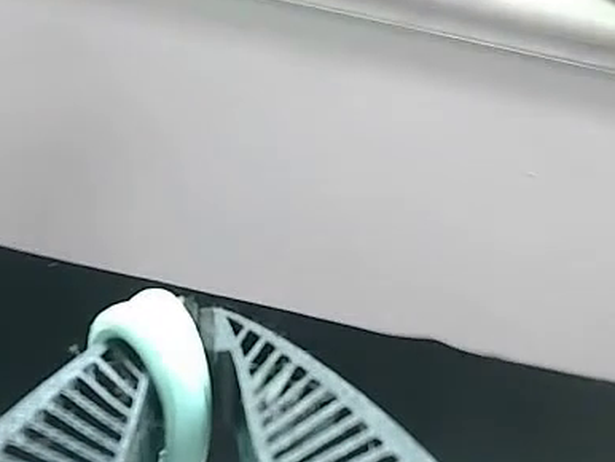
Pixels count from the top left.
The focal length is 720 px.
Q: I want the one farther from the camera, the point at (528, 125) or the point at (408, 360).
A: The point at (408, 360).
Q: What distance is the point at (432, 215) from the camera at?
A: 0.432 metres.
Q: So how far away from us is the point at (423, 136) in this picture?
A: 0.393 metres.
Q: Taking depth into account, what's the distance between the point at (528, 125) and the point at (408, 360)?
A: 0.221 metres.
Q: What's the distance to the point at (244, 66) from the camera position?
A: 0.375 metres.
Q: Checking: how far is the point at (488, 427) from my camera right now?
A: 0.507 metres.
